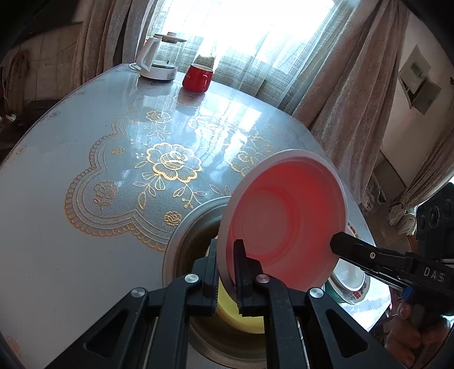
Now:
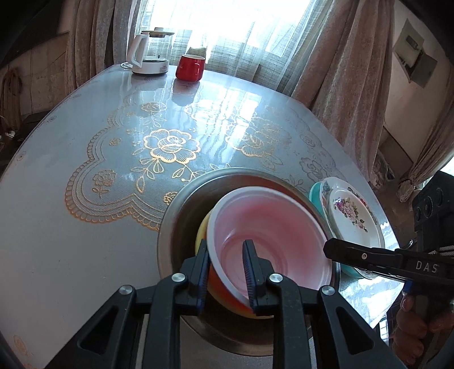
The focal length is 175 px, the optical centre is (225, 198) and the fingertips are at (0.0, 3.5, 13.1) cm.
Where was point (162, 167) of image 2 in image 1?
[164, 185]
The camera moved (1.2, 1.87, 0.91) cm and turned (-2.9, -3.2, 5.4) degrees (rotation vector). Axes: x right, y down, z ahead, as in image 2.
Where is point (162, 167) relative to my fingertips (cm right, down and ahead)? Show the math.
Match in image 1: (164, 185)
Lens distortion: small
With the camera's turn undone = (164, 185) rotated by (2.9, 3.2, -5.4) degrees = (173, 182)
Parallax in y = 182 - 167 = 15 px
Pixels from centre = 182 - 198 = -16 px
Depth = (focal length * move down - pixels from centre * move ahead) / parallax = (175 * 1.87 - (-16) * 0.91) / 15 = (327.25 - (-14.56)) / 15 = 341.81 / 15 = 22.8 cm
Right of the camera ≈ -8.7 cm
Down from the camera ≈ -4.2 cm
Offset = (right, down, depth) - fingertips = (-8.7, -4.2, 22.8) - (0.0, 3.5, 13.1) = (-8.7, -7.7, 9.7) cm
Between the fingers? no
